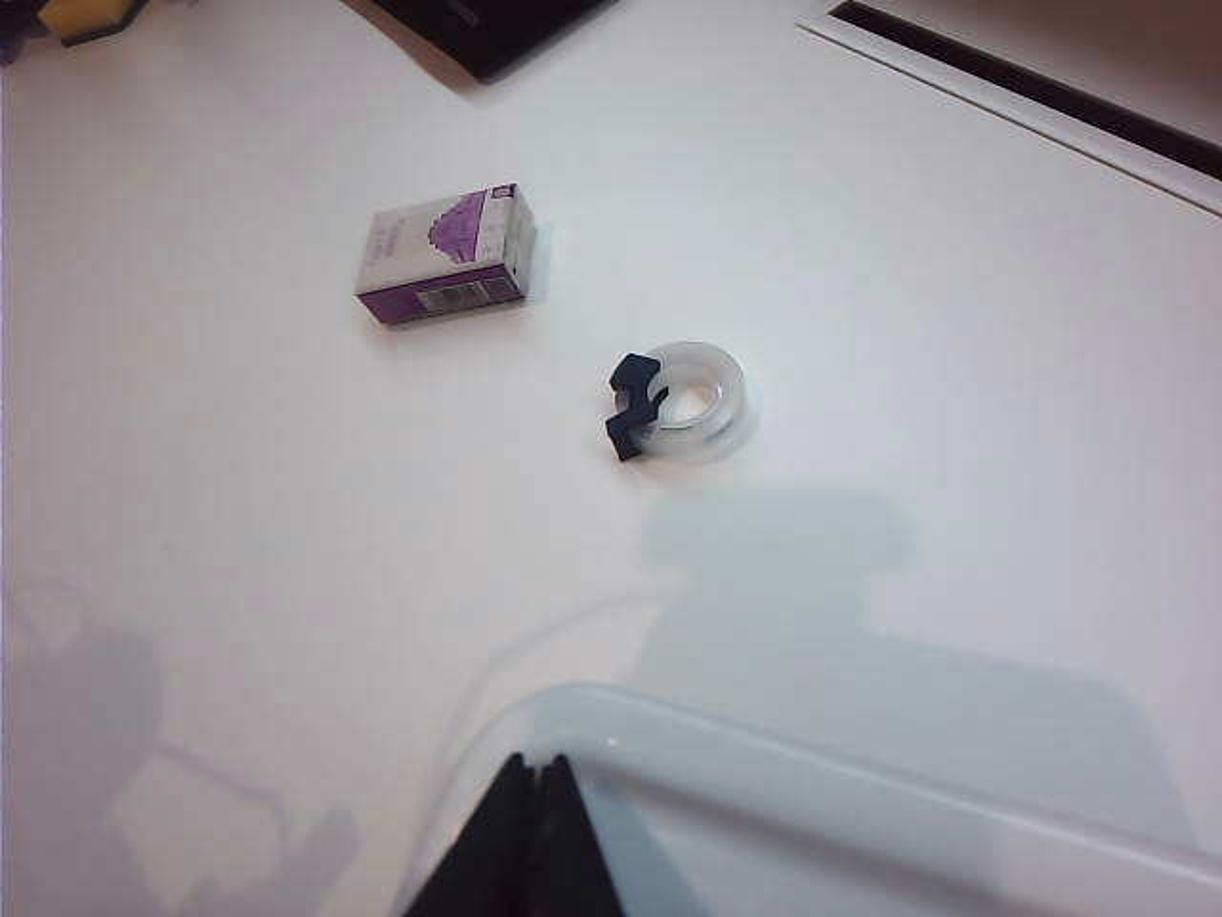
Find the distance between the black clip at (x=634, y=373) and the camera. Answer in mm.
332 millimetres
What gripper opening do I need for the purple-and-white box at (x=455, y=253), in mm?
55 millimetres
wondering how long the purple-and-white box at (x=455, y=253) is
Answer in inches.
3.2 inches
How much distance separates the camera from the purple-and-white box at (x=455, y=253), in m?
0.390 metres
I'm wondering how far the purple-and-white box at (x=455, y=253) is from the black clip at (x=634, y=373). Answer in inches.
4.5 inches
